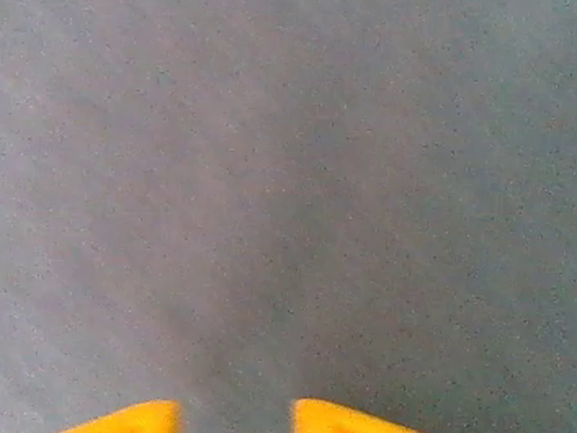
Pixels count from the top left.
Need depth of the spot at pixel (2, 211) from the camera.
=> 4.5 in
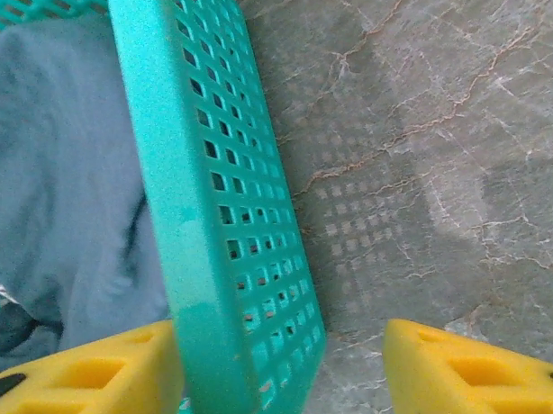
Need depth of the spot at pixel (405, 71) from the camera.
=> 5.7 in
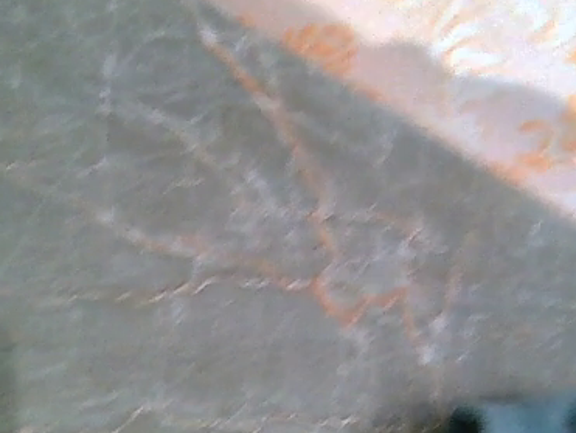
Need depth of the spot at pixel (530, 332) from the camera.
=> 6.1 in
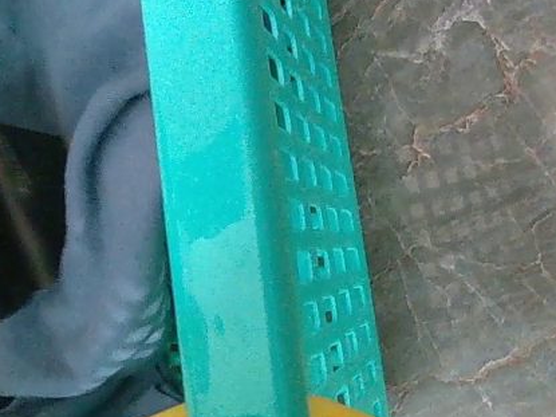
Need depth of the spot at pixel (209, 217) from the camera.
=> 2.5 in
